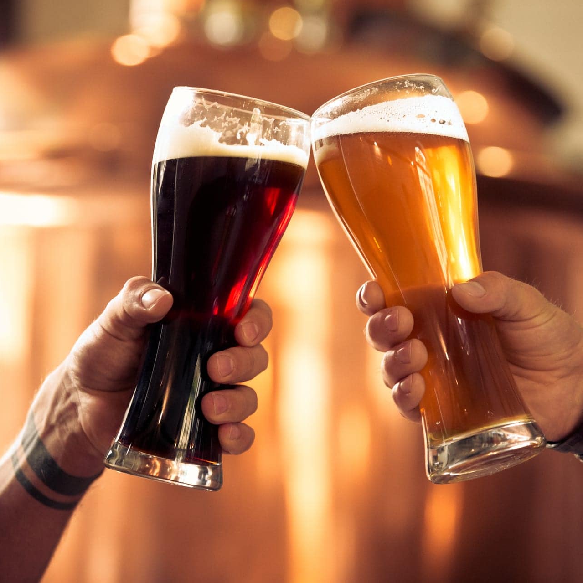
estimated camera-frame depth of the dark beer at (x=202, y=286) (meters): 0.60
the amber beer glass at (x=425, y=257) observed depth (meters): 0.60
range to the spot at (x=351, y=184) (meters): 0.61
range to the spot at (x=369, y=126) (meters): 0.59
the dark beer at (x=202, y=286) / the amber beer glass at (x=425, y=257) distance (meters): 0.11
